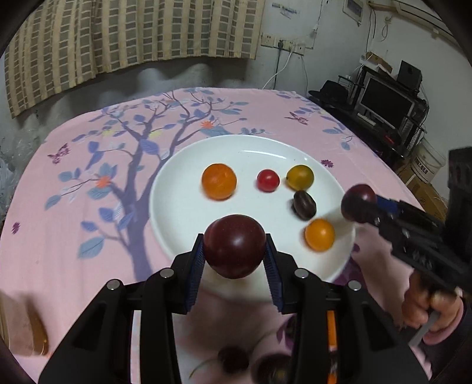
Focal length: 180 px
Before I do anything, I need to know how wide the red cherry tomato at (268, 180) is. Maybe 3.2 centimeters.
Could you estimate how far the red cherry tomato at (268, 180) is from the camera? Roughly 23.4 centimeters from the viewpoint.
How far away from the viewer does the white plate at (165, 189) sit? Depth: 20.7 centimeters.
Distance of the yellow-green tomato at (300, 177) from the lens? 23.6 centimeters or so.
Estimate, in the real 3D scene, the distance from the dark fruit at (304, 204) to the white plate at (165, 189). Best guess: 16.8 centimeters.
